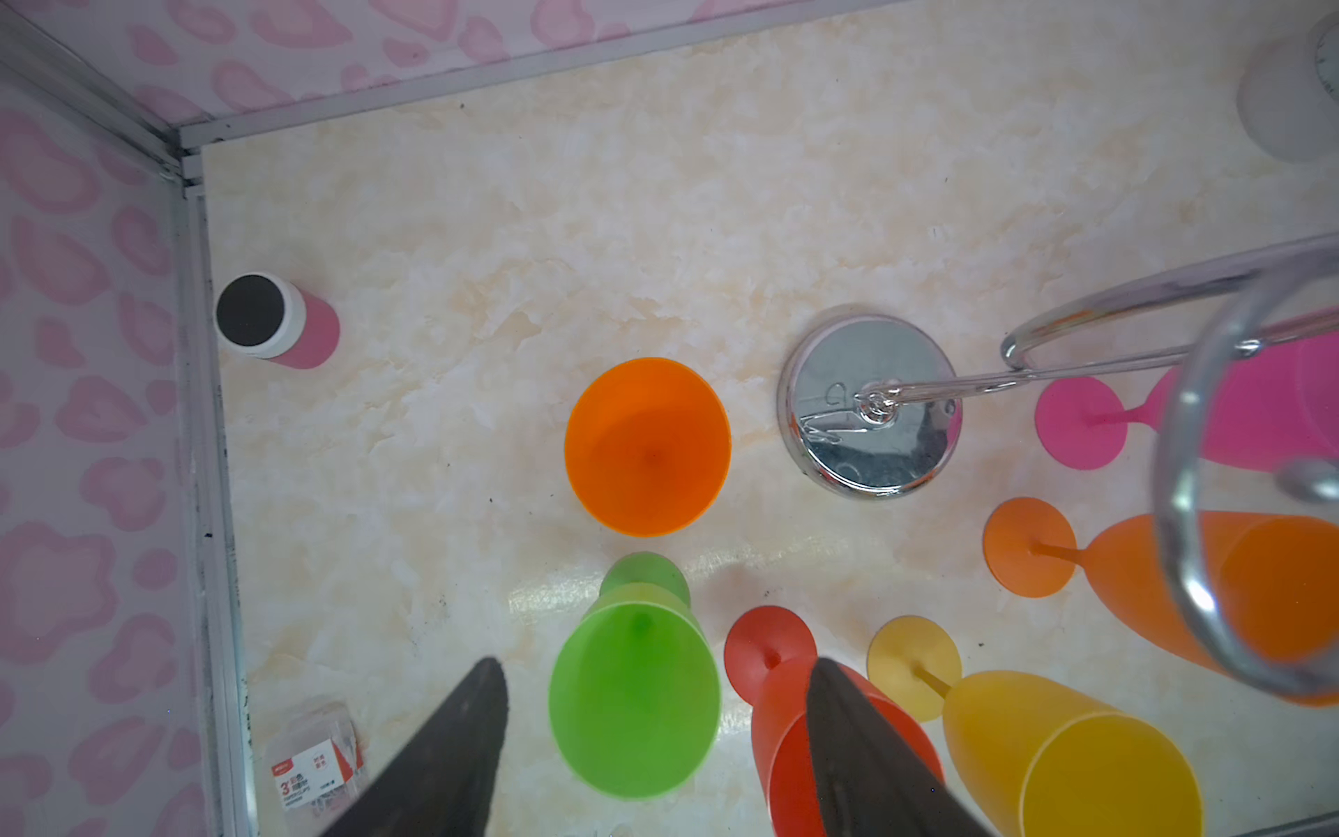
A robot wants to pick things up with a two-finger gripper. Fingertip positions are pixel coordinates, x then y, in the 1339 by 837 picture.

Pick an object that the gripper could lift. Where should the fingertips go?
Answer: [[567, 417], [685, 539]]

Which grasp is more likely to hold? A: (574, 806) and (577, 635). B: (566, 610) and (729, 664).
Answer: B

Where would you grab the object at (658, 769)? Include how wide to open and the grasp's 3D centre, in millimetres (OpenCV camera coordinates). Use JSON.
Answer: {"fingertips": [[564, 633], [718, 656]], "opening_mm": 90, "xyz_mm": [-6, 123, 273]}

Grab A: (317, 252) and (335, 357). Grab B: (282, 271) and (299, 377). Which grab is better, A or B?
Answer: B

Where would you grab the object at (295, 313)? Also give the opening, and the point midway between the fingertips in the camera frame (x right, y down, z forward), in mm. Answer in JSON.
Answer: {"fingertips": [[262, 374], [305, 276]], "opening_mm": 82, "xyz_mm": [-301, -72, 385]}

